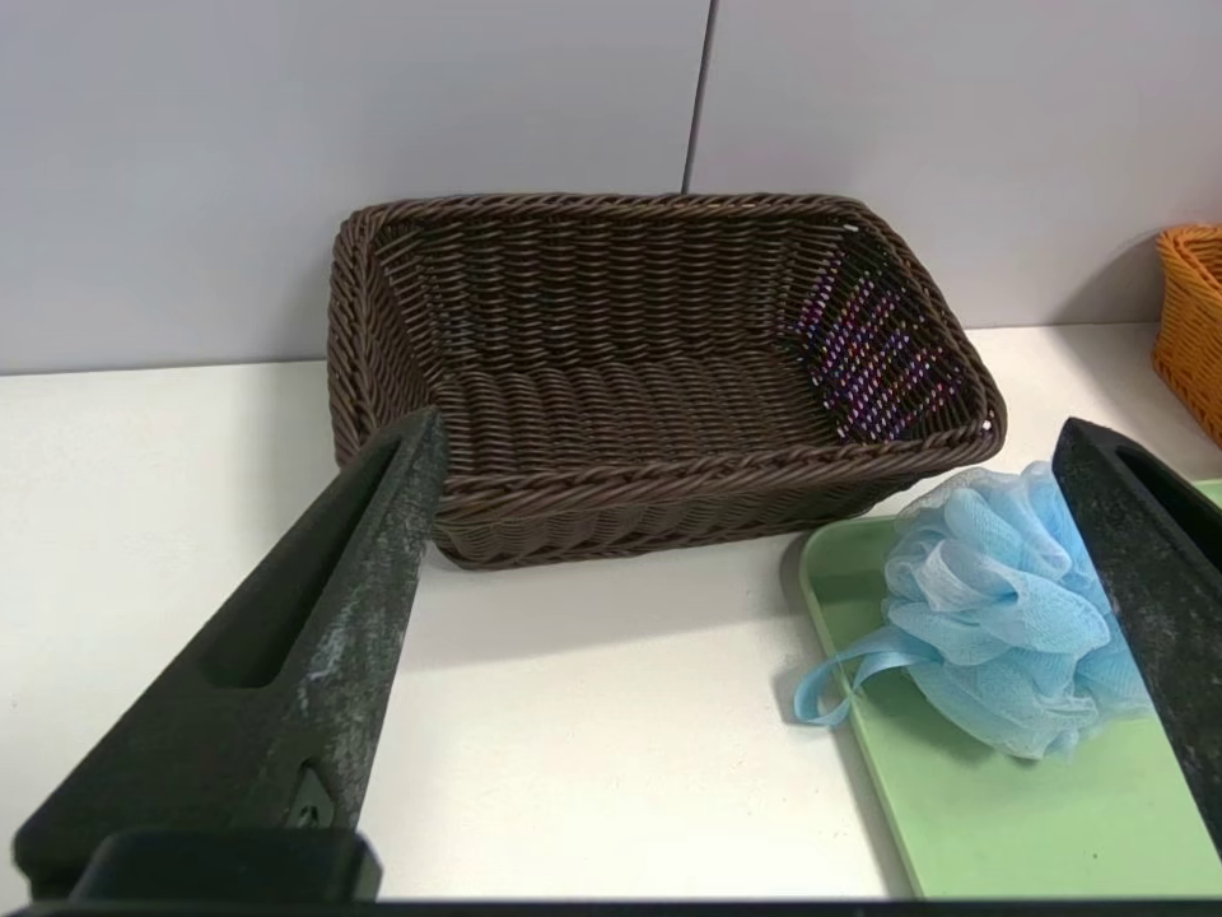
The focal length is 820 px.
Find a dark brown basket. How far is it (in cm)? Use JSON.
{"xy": [700, 373], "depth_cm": 49.8}
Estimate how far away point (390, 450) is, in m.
0.106
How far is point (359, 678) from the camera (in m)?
0.087
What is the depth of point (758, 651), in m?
0.392
